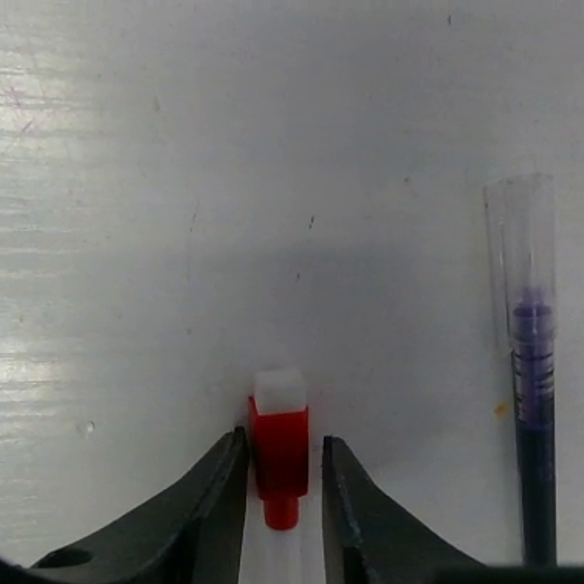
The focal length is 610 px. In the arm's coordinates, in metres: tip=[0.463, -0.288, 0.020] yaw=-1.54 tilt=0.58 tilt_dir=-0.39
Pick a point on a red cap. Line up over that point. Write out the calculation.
Red cap: pixel (282, 432)
Going straight down, the gripper lands at: (285, 447)
Gap right in the image ≈ -0.002 m
Gap up in the image ≈ 0.007 m
Image right, in the arm's axes = (cos(yaw), sin(yaw)) = (cos(-1.54), sin(-1.54)) = (0.031, -1.000)
Image up, in the arm's axes = (-sin(yaw), cos(yaw)) = (1.000, 0.031)
Move = gap right × image right + gap up × image up = -0.002 × (0.031, -1.000) + 0.007 × (1.000, 0.031) = (0.007, 0.002) m
Target = tip + move = (0.463, -0.288) + (0.007, 0.002) = (0.470, -0.286) m
Distance to move = √(0.007² + 0.002²) = 0.007 m
Lined up before the move (within 0.02 m)? 0.007 < 0.02, so yes
